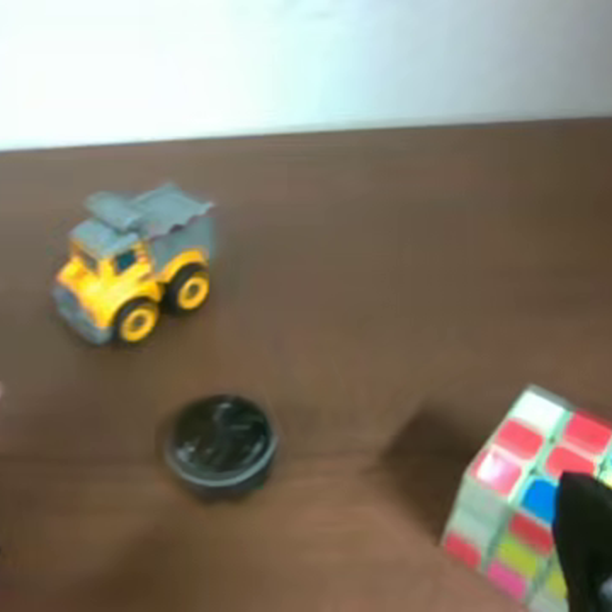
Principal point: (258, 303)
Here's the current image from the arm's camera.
From the gripper camera's point of view, where exactly is the yellow dump truck? Please answer with x, y, z in mm using the axes x right, y forward, z up. (-72, 328, 24)
